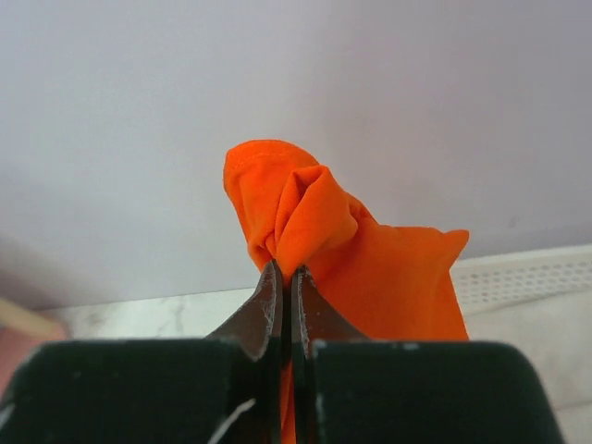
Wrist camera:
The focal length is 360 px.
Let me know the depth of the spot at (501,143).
313 mm.
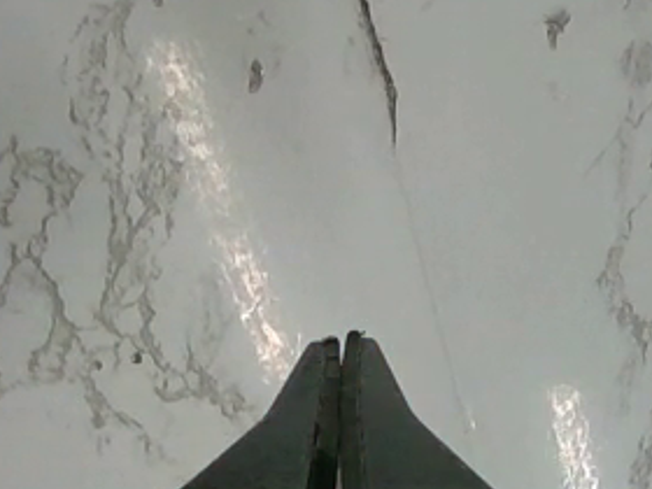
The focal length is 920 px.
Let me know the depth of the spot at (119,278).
206 mm.
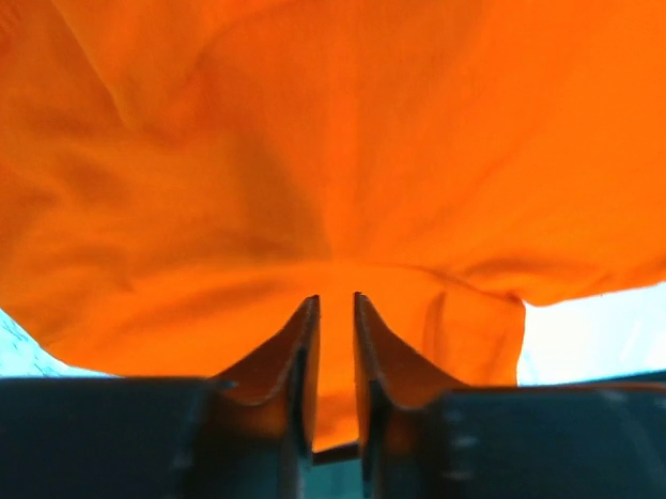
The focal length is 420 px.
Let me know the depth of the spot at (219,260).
167 mm.
